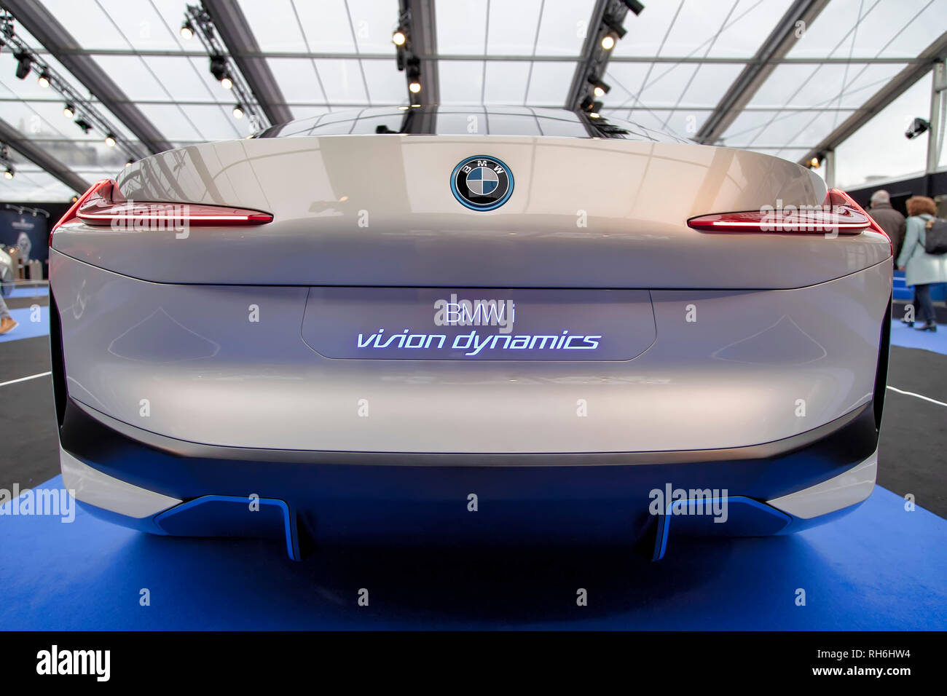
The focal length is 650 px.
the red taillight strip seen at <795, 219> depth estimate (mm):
1331
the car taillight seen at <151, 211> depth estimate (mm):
1318
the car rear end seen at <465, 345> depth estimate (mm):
1296
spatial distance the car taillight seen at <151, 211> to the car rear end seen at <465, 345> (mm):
696
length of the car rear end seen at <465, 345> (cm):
167
